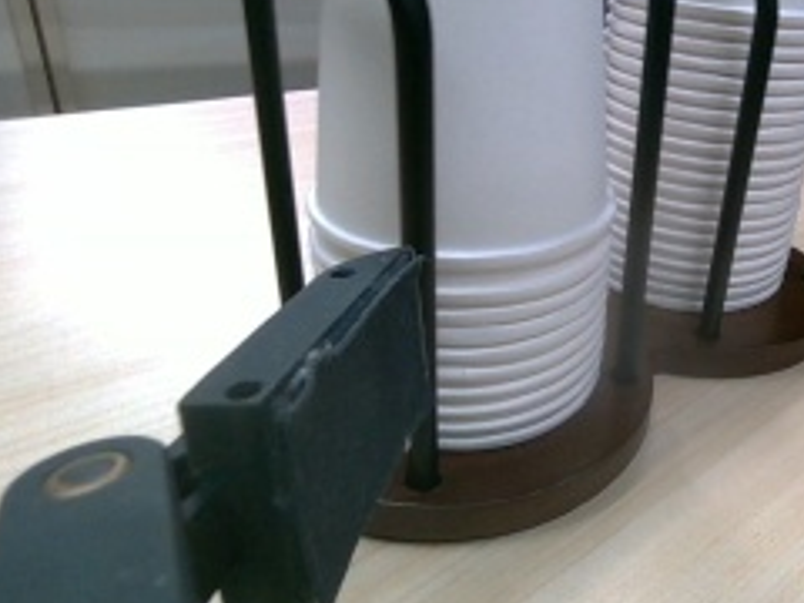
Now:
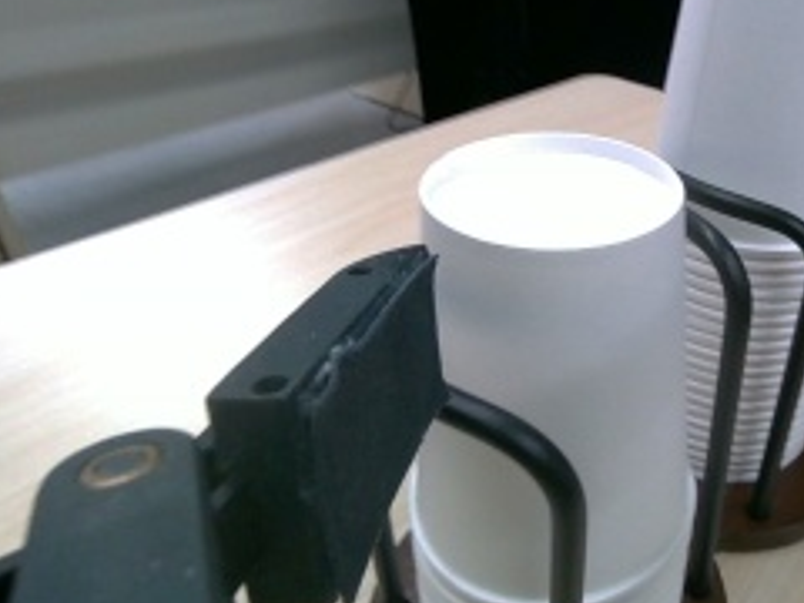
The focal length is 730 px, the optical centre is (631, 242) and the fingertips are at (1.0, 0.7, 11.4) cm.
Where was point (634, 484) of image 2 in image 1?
[550, 147]
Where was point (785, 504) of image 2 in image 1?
[739, 334]
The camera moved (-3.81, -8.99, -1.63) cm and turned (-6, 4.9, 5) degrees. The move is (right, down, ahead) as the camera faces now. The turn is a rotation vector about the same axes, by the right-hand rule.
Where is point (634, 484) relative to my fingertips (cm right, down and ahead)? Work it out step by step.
Match in image 1: (550, 147)
Lens distortion: small
Corrected for the turn = (550, 147) rotated by (6, -4.9, -5) degrees = (472, 77)
Parallax in y = 77 − 484 = -407 px
Pixels from centre = 77 − 242 = -165 px
Depth = (focal length × move down − pixels from centre × move ahead) / parallax = (730 × (-8.99) − (-165) × (-1.63)) / (-407) = (-6562.7 − 268.95) / (-407) = -6831.65 / (-407) = 16.8 cm
Right of the camera = (x − centre x) × depth / focal length = (634 − 631) × 16.8 / 730 = 0.1 cm
Down from the camera = (y − centre y) × depth / focal length = (484 − 242) × 16.8 / 730 = 5.6 cm
Offset = (right, down, depth) − fingertips = (0.1, 5.6, 16.8) − (1.0, 0.7, 11.4) = (-0.9, 4.9, 5.4) cm
Between the fingers? no
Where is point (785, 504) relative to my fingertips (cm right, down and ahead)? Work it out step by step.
Match in image 1: (739, 334)
Lens distortion: small
Corrected for the turn = (739, 334) rotated by (6, -4.9, -5) degrees = (679, 250)
Parallax in y = 250 − 504 = -254 px
Pixels from centre = 250 − 242 = 8 px
Depth = (focal length × move down − pixels from centre × move ahead) / parallax = (730 × (-8.99) − 8 × (-1.63)) / (-254) = (-6562.7 − (-13.04)) / (-254) = -6549.66 / (-254) = 25.8 cm
Right of the camera = (x − centre x) × depth / focal length = (785 − 631) × 25.8 / 730 = 5.4 cm
Down from the camera = (y − centre y) × depth / focal length = (504 − 242) × 25.8 / 730 = 9.3 cm
Offset = (right, down, depth) − fingertips = (5.4, 9.3, 25.8) − (1.0, 0.7, 11.4) = (4.4, 8.6, 14.4) cm
Between the fingers? no
